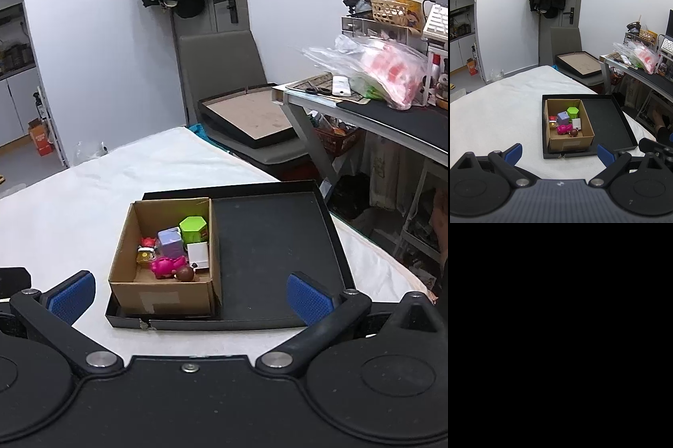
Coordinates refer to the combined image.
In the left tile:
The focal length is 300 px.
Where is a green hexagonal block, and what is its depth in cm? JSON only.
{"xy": [192, 228], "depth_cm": 55.2}
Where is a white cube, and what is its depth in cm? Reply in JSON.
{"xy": [198, 254], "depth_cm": 53.5}
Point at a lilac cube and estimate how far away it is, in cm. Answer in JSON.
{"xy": [171, 242], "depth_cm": 54.2}
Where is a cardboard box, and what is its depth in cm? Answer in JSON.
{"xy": [166, 294], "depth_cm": 42.3}
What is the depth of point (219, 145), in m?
1.043
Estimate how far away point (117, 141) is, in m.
1.987
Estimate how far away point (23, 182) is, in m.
2.010
